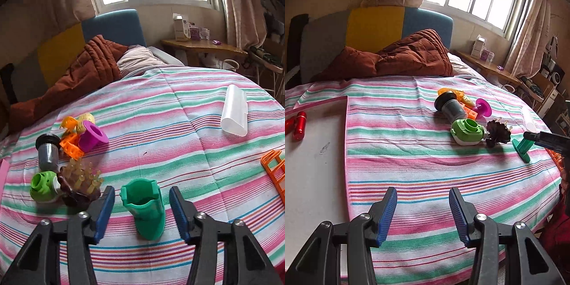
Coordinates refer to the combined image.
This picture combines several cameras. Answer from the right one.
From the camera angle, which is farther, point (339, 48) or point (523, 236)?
point (339, 48)

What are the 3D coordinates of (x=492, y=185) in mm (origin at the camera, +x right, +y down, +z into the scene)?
(110, 71, 208)

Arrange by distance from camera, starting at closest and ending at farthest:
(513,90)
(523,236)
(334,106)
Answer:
(523,236)
(334,106)
(513,90)

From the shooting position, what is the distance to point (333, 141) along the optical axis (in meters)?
0.19

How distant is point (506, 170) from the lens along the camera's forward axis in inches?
9.57

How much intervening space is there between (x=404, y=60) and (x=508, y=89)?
1.03 meters

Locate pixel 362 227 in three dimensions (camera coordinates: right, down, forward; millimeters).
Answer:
(-36, 46, 60)

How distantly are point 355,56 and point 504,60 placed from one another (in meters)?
1.76

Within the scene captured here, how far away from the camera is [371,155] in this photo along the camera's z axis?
19.5cm

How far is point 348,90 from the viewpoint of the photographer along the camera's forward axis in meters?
0.30

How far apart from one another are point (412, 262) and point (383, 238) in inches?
3.43

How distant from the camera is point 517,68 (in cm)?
122.1

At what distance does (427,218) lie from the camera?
14.9 cm

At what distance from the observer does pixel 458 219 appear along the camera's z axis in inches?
3.19

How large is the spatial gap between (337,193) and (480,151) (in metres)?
0.26

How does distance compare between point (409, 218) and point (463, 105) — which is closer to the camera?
point (409, 218)

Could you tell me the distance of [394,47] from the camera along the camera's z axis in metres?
0.54
